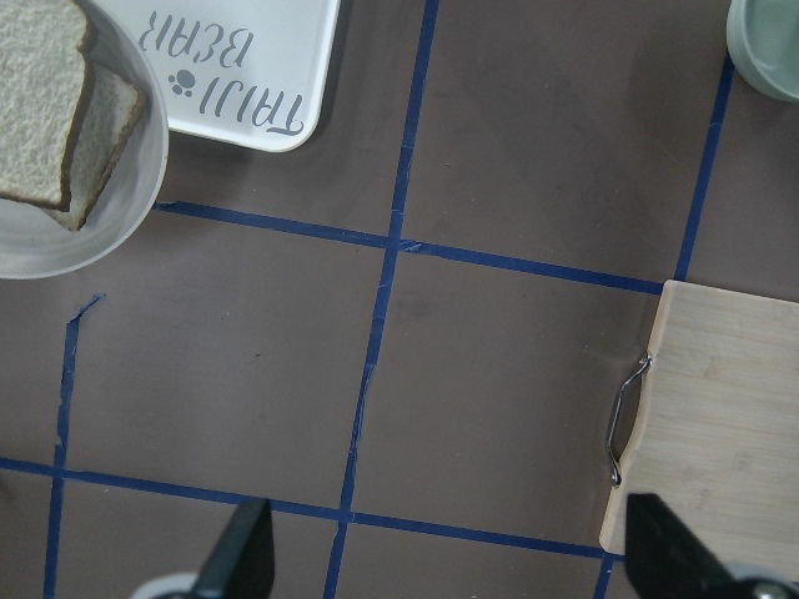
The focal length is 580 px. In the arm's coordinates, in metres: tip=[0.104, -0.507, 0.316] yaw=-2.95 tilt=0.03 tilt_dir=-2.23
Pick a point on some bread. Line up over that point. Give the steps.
Bread: at (115, 100)
Spot straight below the gripper: (408, 334)
Error right in the image ~ -0.172 m
Error up in the image ~ 0.160 m
Image right, in the arm's axes = (cos(yaw), sin(yaw)) = (cos(-2.95), sin(-2.95)) = (-0.982, -0.190)
Image up, in the arm's axes = (-sin(yaw), cos(yaw)) = (0.190, -0.982)
Move = error right * image right + error up * image up = -0.172 * (-0.982, -0.190) + 0.160 * (0.190, -0.982) = (0.199, -0.124) m
New position = tip + move = (0.104, -0.507) + (0.199, -0.124) = (0.303, -0.631) m
Distance to move = sqrt(0.199**2 + (-0.124)**2) = 0.234 m
Lined up before moving (within 0.02 m)? 0.234 >= 0.02, so no
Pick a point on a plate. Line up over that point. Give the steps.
Plate: at (38, 248)
Spot straight below the gripper: (408, 334)
Error right in the image ~ -0.241 m
Error up in the image ~ 0.075 m
Image right, in the arm's axes = (cos(yaw), sin(yaw)) = (cos(-2.95), sin(-2.95)) = (-0.982, -0.190)
Image up, in the arm's axes = (-sin(yaw), cos(yaw)) = (0.190, -0.982)
Move = error right * image right + error up * image up = -0.241 * (-0.982, -0.190) + 0.075 * (0.190, -0.982) = (0.251, -0.028) m
New position = tip + move = (0.104, -0.507) + (0.251, -0.028) = (0.355, -0.535) m
Distance to move = sqrt(0.251**2 + (-0.028)**2) = 0.253 m
Lined up before moving (within 0.02 m)? 0.253 >= 0.02, so no
